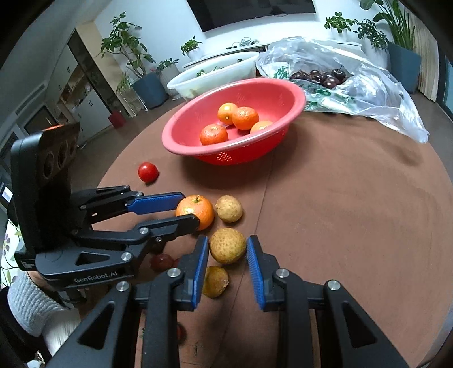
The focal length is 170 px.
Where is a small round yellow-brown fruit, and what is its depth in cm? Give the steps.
Location: (227, 243)
Opposite edges: (214, 258), (240, 232)
Size in the image = sqrt((240 - 214)**2 + (258 - 232)**2) = 37 px
Actual size ~ 2.7 cm
Distance = focal length * actual size / size in the image = 170 * 2.7 / 37 = 12.4 cm
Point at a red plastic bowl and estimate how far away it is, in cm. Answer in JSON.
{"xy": [279, 101], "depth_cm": 22.7}
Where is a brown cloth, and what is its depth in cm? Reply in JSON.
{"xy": [351, 202], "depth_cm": 13.8}
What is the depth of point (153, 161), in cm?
30.3
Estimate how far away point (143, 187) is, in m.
0.264
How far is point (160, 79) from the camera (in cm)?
189.5
